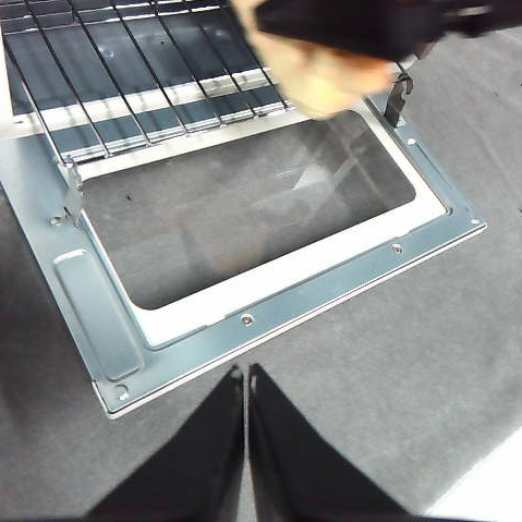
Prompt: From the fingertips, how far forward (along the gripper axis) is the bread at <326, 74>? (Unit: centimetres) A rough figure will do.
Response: 14 centimetres

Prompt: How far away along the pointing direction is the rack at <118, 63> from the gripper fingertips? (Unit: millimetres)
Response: 260 millimetres

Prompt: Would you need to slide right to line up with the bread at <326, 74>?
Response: yes

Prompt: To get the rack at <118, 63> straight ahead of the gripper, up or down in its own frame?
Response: up

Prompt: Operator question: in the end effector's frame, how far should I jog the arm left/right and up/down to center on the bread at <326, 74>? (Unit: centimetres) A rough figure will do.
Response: 4 centimetres right and 7 centimetres up

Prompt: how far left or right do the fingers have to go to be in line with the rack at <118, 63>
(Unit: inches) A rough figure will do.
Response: 4 inches left

